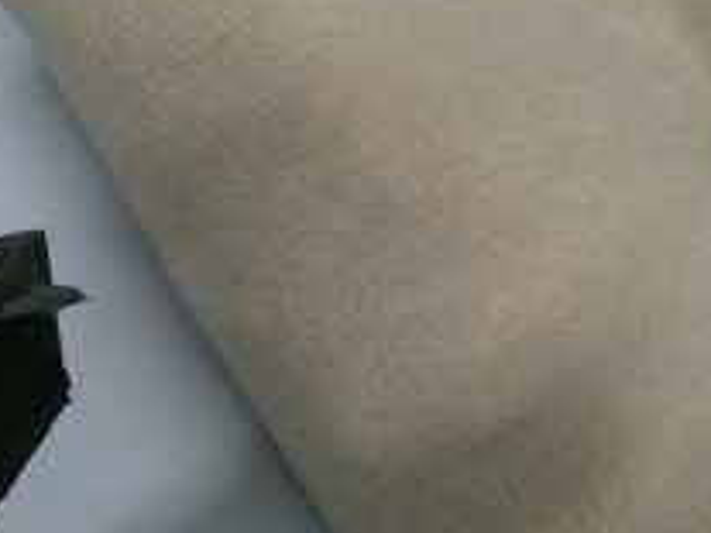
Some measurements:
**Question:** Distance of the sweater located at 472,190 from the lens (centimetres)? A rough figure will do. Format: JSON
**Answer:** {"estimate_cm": 12}

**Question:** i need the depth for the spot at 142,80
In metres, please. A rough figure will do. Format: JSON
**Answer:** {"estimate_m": 0.13}

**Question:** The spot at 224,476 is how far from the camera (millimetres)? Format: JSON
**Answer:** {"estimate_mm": 142}

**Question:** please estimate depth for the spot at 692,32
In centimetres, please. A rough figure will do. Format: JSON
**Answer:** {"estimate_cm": 19}

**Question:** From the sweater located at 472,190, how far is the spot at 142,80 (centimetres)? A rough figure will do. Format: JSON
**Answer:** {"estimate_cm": 6}

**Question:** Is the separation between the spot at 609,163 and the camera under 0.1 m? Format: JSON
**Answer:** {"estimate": false}

